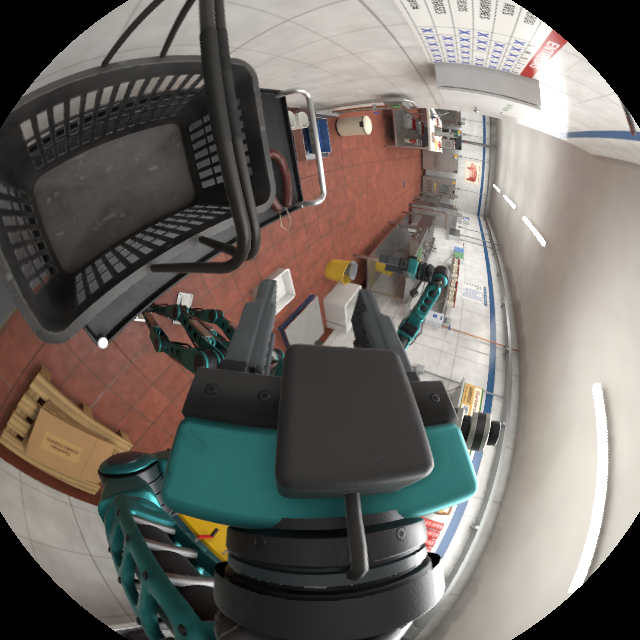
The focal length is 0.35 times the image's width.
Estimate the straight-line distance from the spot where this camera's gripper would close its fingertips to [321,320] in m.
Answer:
2.603

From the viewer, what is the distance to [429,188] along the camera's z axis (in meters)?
6.508

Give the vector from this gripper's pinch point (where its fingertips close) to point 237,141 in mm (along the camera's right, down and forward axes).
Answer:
(-50, -100, -54)

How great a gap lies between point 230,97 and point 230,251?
138 mm

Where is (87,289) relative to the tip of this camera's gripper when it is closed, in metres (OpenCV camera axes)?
(-0.314, -0.028, 0.028)

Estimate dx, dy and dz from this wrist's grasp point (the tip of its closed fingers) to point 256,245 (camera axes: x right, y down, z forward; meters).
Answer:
(-0.045, -0.043, 0.000)

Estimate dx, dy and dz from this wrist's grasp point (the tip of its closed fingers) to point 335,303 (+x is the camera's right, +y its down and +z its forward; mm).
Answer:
(196, -192, 2635)

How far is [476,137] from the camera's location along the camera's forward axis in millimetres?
4573

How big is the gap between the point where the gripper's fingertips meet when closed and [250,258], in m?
0.068

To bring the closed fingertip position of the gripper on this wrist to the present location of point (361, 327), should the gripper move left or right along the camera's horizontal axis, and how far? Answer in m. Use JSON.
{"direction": "right", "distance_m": 0.029}

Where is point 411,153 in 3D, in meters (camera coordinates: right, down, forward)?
(2.634, -4.793, 4.851)

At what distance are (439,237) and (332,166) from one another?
13.757 feet

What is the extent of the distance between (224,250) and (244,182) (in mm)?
98

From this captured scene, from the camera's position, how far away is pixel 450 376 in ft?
7.551

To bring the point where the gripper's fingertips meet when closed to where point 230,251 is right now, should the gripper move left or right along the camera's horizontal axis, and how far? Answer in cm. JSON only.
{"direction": "left", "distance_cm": 8.3}

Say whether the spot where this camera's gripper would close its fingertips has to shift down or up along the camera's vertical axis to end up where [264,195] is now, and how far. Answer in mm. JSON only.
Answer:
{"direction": "up", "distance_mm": 210}

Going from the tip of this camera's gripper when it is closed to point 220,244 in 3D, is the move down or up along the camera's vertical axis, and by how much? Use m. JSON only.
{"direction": "up", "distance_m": 0.066}

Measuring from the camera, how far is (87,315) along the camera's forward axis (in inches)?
6.21

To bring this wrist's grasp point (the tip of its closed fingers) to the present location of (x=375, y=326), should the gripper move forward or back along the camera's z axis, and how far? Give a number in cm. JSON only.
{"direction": "back", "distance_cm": 3.7}

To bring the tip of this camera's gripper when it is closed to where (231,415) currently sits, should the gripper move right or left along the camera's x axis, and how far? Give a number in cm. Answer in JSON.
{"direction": "left", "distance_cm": 2.3}
